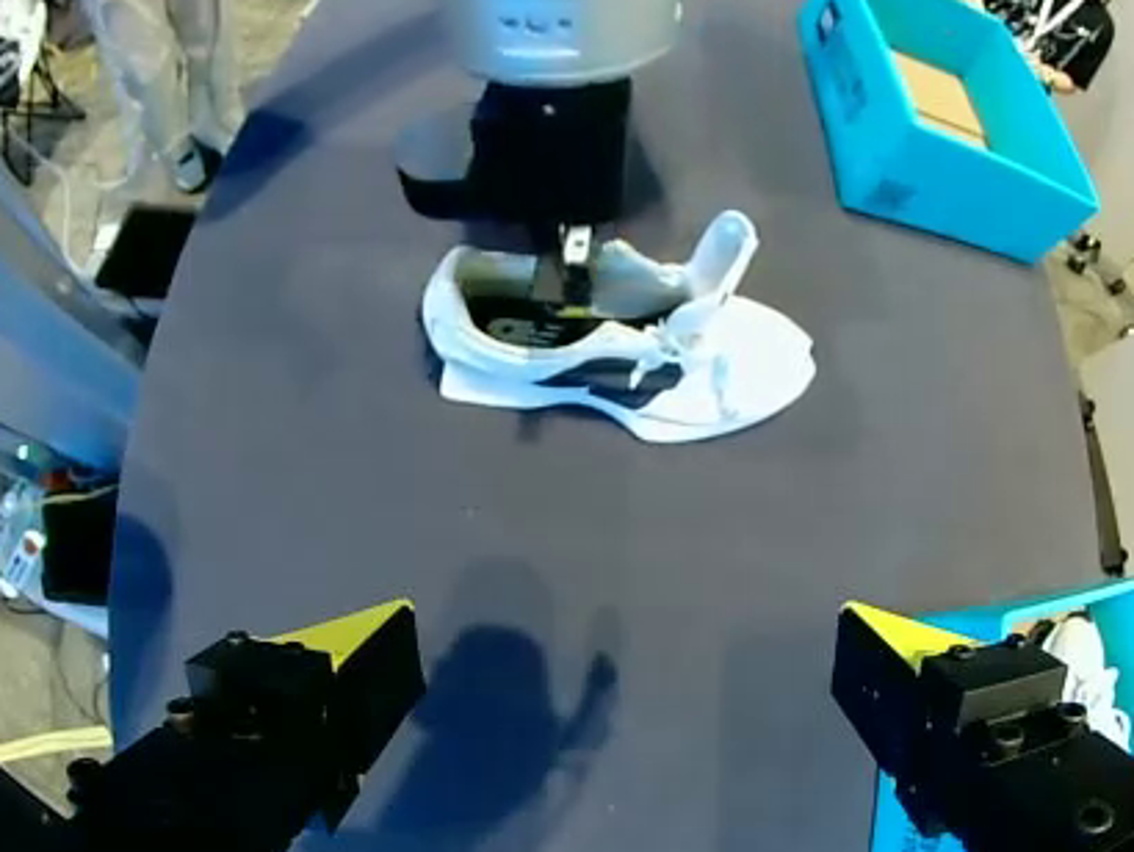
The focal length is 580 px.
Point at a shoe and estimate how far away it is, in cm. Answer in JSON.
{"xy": [667, 355], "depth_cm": 37.8}
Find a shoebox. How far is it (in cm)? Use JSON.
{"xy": [944, 134], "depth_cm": 43.9}
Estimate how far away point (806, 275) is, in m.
0.522
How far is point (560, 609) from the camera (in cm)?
39.0
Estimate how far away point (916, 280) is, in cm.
55.1
